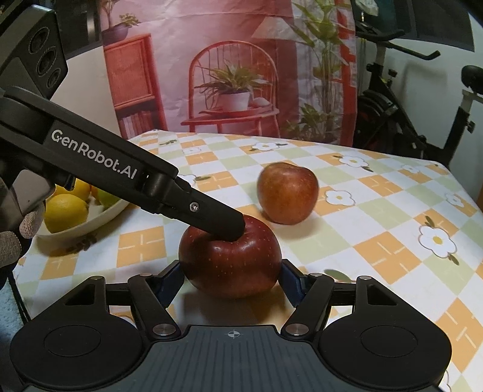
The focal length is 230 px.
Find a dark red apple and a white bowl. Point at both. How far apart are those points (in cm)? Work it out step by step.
Dark red apple: at (230, 262), depth: about 11.4 cm
White bowl: at (100, 216), depth: about 23.5 cm
Gap across the image: about 15.6 cm
Depth gap = 23.5 - 11.4 = 12.1 cm
Total distance = sqrt(gap across the image^2 + depth gap^2) = sqrt(15.6^2 + 12.1^2) = 19.7 cm
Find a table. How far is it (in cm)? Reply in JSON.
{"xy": [377, 241], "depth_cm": 19.1}
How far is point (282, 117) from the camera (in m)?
1.019
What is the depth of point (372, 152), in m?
0.393
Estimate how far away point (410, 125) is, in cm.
80.1
